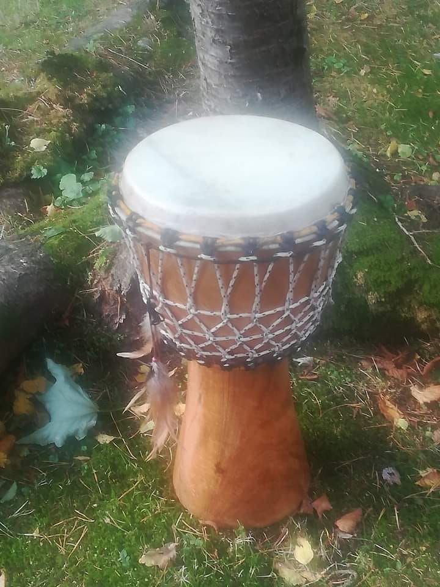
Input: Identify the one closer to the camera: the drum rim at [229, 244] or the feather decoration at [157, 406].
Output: The drum rim
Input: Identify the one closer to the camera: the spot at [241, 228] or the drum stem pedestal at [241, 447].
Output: The spot at [241, 228]
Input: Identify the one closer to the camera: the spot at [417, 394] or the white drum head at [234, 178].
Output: The white drum head at [234, 178]
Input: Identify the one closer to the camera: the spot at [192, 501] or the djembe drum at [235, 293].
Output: The djembe drum at [235, 293]
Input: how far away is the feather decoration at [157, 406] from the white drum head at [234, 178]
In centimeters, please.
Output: 43.3 centimeters
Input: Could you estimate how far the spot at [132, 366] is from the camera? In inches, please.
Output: 63.7 inches
